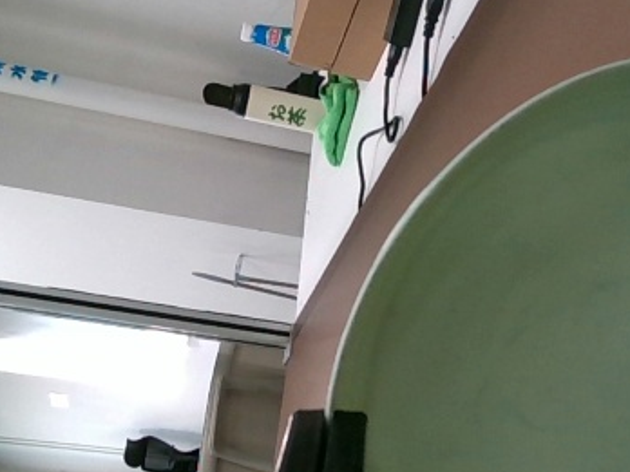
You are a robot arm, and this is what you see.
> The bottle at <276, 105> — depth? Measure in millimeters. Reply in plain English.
In this image, the depth of the bottle at <276, 105> is roughly 1359 millimeters.
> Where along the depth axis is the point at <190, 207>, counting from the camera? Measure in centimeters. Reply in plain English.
The point at <190, 207> is at a depth of 287.3 centimeters.
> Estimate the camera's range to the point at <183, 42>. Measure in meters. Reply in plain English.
The point at <183, 42> has a depth from the camera of 2.901 meters.
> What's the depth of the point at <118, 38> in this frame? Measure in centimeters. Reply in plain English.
The point at <118, 38> lies at roughly 291.2 centimeters from the camera.
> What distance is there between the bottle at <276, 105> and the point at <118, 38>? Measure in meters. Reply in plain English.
Straight-line distance, the bottle at <276, 105> to the point at <118, 38>: 1.808 meters.
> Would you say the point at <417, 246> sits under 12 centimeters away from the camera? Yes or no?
No.
